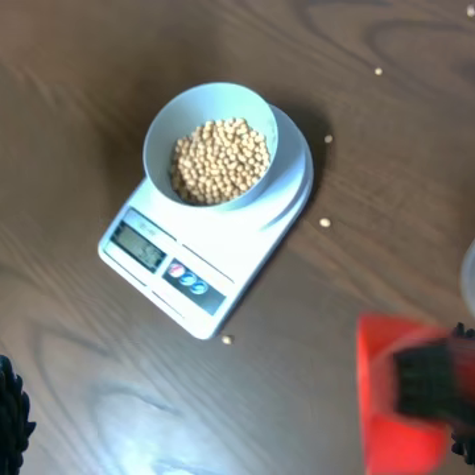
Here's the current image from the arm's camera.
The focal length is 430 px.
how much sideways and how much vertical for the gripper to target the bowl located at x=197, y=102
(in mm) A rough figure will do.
23 left, then 19 up

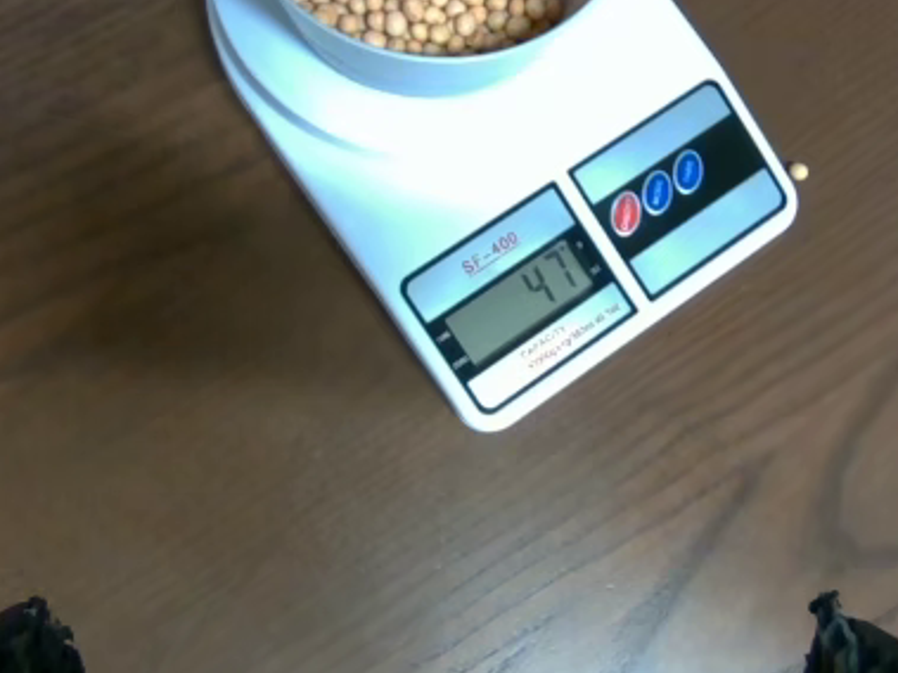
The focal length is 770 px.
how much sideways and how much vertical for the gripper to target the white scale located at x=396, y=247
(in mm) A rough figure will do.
17 left, then 0 up

